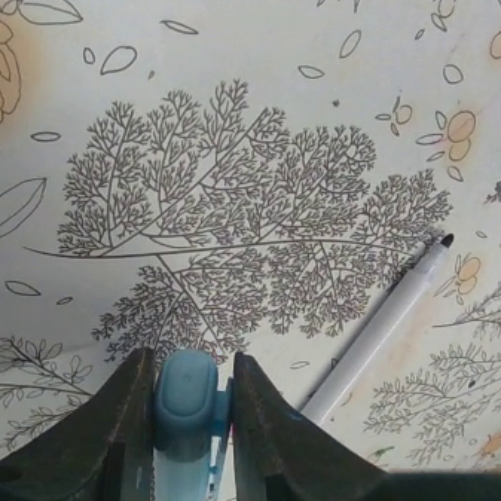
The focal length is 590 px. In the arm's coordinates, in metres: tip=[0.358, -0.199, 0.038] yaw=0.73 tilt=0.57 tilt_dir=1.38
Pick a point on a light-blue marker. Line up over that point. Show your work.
Light-blue marker: at (191, 412)
Where the gripper would land: (162, 327)
Gap right in the image ≈ -0.010 m (measured parallel to the ground, though from here the point appears right of the landing spot)
Gap up in the image ≈ 0.005 m (measured parallel to the ground, though from here the point appears below the landing spot)
Image right, in the arm's axes = (cos(yaw), sin(yaw)) = (cos(0.73), sin(0.73)) = (0.745, 0.667)
Image up, in the arm's axes = (-sin(yaw), cos(yaw)) = (-0.667, 0.745)
Move = gap right × image right + gap up × image up = -0.010 × (0.745, 0.667) + 0.005 × (-0.667, 0.745) = (-0.011, -0.003) m
New position = tip + move = (0.358, -0.199) + (-0.011, -0.003) = (0.347, -0.202) m
Distance to move = √((-0.011)² + (-0.003)²) = 0.011 m
Lined up to begin with (within 0.02 m)? 0.011 < 0.02, so yes
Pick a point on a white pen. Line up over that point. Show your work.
White pen: at (333, 390)
Where the gripper would land: (162, 327)
Gap right in the image ≈ 0.061 m
Gap up in the image ≈ -0.043 m
Image right, in the arm's axes = (cos(yaw), sin(yaw)) = (cos(0.73), sin(0.73)) = (0.745, 0.667)
Image up, in the arm's axes = (-sin(yaw), cos(yaw)) = (-0.667, 0.745)
Move = gap right × image right + gap up × image up = 0.061 × (0.745, 0.667) + (-0.043) × (-0.667, 0.745) = (0.074, 0.009) m
New position = tip + move = (0.358, -0.199) + (0.074, 0.009) = (0.432, -0.190) m
Distance to move = √(0.074² + 0.009²) = 0.075 m
Lined up to begin with (within 0.02 m)? 0.075 ≥ 0.02, so no
